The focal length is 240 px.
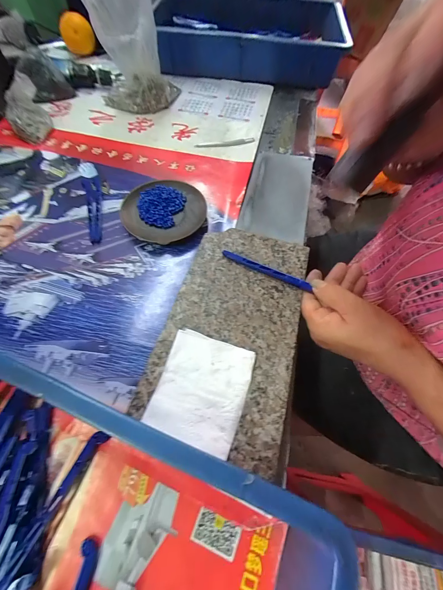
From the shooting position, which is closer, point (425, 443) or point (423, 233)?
point (423, 233)

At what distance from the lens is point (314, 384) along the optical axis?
1.111 ft

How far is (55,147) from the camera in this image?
410 mm

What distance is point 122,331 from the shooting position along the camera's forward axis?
10.47 inches

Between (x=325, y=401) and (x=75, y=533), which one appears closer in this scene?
(x=75, y=533)

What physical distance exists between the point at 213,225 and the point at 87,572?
1.155ft

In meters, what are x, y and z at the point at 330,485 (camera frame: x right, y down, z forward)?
(0.277, 0.488, 0.617)

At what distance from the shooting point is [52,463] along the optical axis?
207mm

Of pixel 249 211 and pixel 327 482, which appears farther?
pixel 327 482

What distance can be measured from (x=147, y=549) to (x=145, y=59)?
676mm

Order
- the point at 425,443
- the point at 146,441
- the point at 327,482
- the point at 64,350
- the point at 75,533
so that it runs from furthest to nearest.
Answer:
the point at 327,482
the point at 425,443
the point at 64,350
the point at 75,533
the point at 146,441

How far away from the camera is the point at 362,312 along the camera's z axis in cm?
22.1

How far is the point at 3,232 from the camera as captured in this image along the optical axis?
323mm

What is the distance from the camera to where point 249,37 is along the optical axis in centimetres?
47.4

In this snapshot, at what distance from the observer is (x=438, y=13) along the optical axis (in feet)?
0.340

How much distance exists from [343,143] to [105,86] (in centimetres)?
144.6

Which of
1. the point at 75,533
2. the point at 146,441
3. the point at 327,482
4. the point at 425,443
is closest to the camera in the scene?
the point at 146,441

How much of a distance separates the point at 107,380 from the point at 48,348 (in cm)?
7.5

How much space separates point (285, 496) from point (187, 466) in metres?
0.061

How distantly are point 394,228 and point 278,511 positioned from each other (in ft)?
0.875

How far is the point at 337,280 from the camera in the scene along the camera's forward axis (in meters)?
0.266

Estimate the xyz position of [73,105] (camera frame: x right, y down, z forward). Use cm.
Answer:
(-29.0, -37.1, 47.3)

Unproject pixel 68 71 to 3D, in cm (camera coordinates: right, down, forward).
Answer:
(-30.1, -44.2, 47.7)
